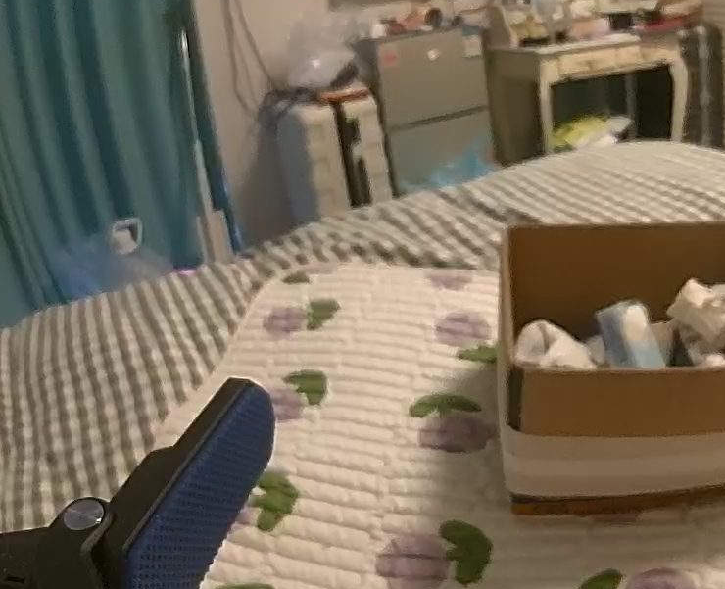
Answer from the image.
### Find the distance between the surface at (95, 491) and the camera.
41.0 centimetres

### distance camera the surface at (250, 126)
217.0 centimetres

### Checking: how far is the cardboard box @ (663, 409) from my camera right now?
27.5 centimetres

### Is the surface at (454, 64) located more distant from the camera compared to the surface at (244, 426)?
Yes

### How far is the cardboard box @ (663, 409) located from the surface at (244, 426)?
24.2 centimetres

